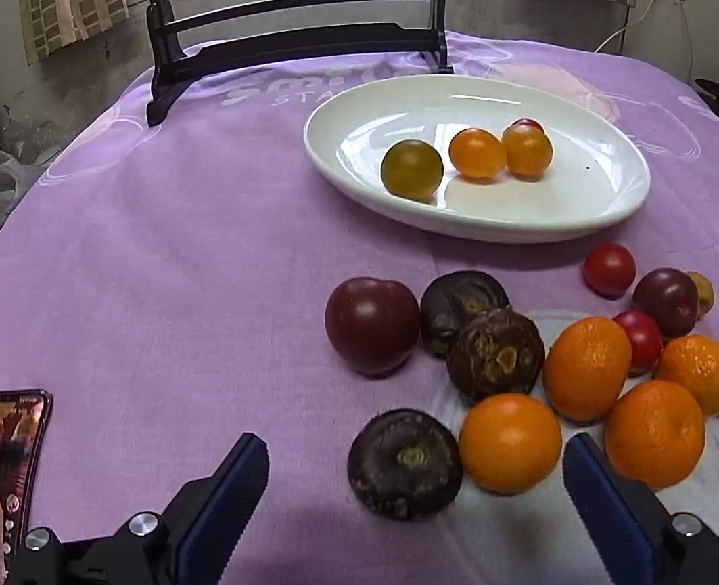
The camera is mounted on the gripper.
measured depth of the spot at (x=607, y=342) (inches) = 6
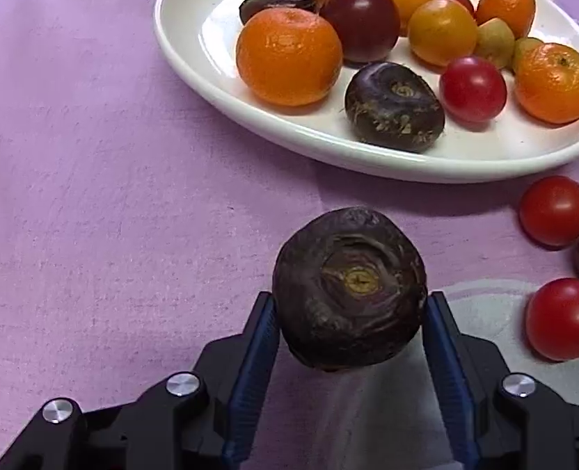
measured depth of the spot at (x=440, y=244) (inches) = 6
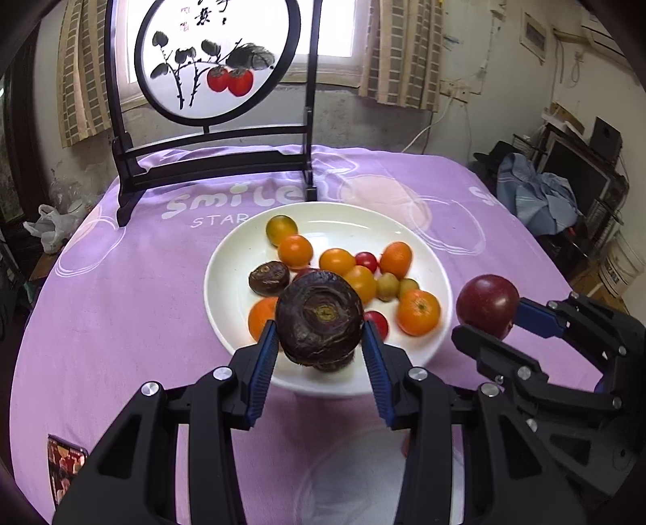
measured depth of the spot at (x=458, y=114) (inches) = 36
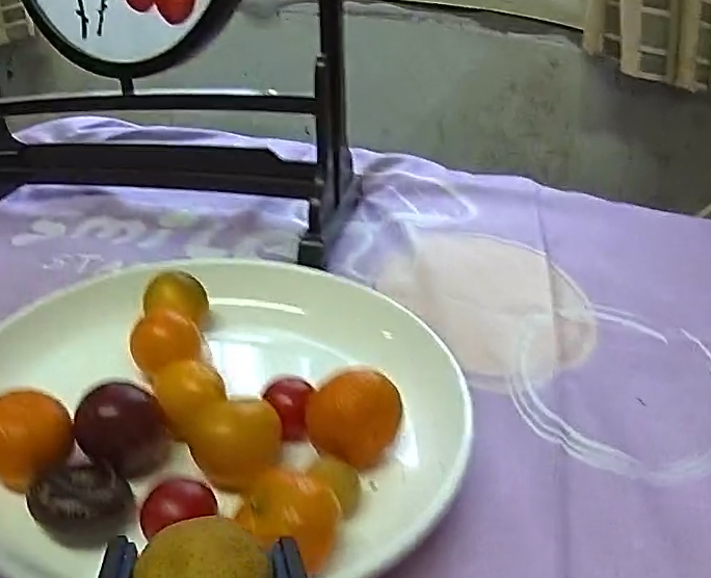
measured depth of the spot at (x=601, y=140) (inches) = 40
